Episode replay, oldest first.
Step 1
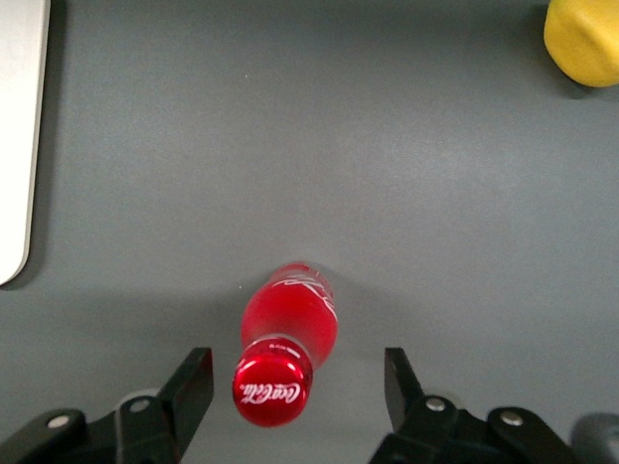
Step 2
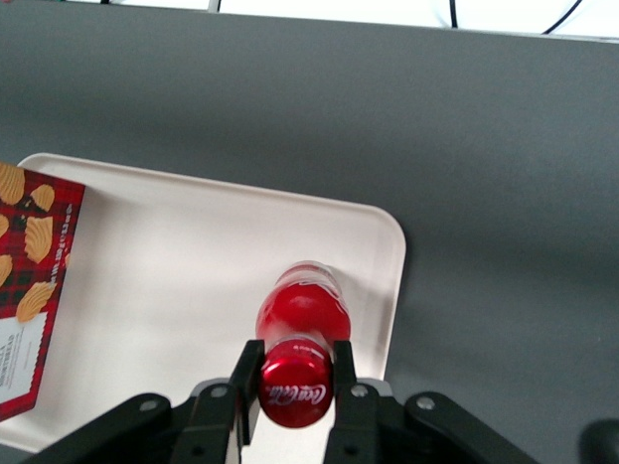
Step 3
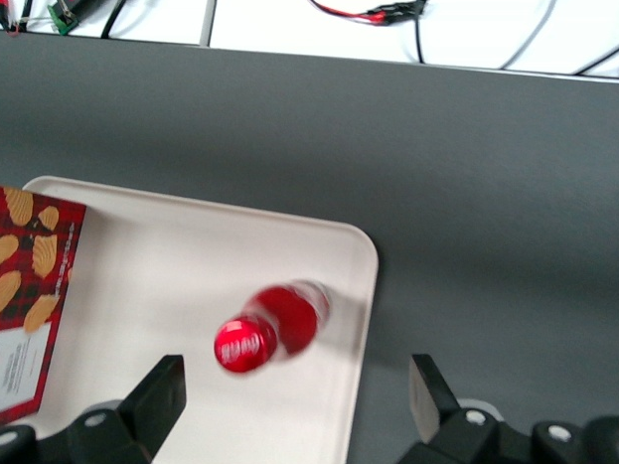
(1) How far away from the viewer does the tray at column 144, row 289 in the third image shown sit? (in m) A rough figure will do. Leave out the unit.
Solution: 0.38
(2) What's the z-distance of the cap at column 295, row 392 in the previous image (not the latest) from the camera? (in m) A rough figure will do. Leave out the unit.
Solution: 0.13
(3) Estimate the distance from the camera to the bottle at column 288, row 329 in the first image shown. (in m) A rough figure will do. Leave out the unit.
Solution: 0.16
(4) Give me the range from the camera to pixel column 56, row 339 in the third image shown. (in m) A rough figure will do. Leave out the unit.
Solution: 0.39
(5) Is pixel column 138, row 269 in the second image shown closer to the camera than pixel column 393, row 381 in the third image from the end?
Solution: No.
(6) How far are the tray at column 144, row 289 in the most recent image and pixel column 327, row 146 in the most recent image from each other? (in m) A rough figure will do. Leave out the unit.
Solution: 0.23
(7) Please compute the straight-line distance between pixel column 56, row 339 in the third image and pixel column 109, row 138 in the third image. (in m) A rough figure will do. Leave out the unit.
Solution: 0.21
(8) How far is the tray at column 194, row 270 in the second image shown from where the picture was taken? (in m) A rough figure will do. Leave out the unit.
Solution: 0.34
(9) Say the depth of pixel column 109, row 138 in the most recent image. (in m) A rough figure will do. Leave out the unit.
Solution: 0.40
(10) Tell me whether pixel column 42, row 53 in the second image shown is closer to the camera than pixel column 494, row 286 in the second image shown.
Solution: No.
